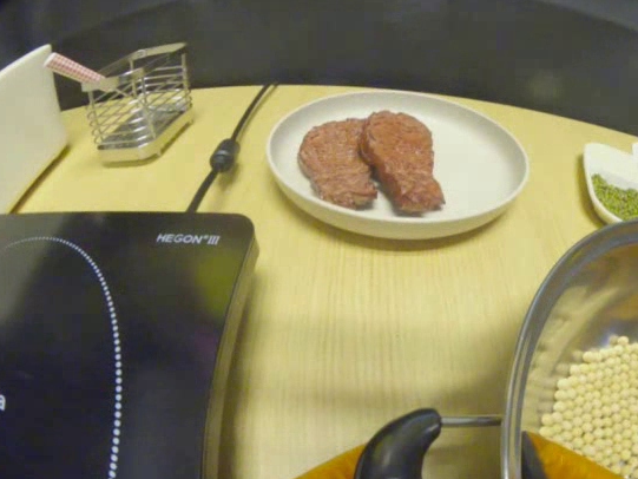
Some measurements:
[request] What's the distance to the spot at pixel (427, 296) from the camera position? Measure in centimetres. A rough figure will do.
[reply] 22 centimeters.
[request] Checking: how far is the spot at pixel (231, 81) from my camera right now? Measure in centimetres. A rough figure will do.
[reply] 50 centimeters.
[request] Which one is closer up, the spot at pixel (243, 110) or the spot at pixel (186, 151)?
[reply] The spot at pixel (186, 151).
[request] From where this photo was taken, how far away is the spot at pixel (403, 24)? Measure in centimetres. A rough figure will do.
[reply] 41 centimeters.
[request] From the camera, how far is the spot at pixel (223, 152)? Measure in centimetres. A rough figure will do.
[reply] 30 centimeters.
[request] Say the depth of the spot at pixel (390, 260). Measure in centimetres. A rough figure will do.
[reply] 24 centimeters.
